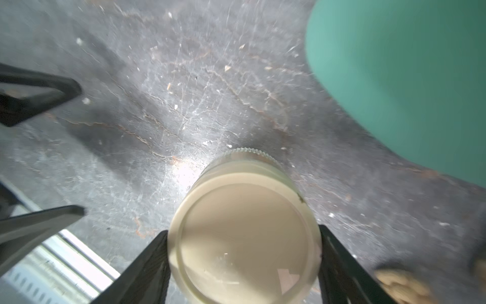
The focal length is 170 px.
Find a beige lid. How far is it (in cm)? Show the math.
Position in the image: (245, 236)
Opposite edges: (169, 232), (318, 232)
Apparent size = 318 - 169 = 149 px
True size ≈ 7.5 cm
Distance from the camera = focal length · true size / apparent size = 170 · 7.5 / 149 = 8.6 cm
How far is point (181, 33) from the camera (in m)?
0.176
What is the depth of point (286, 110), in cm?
17.7
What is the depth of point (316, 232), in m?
0.084
